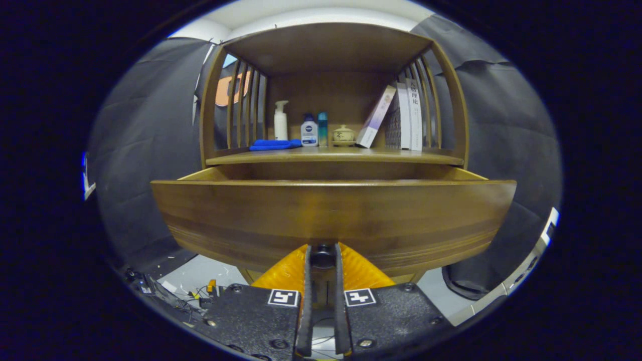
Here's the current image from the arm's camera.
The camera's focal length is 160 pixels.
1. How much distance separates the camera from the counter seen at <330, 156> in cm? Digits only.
27.6
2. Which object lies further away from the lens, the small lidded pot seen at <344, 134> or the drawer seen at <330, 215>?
small lidded pot
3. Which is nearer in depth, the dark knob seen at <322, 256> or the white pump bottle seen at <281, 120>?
dark knob
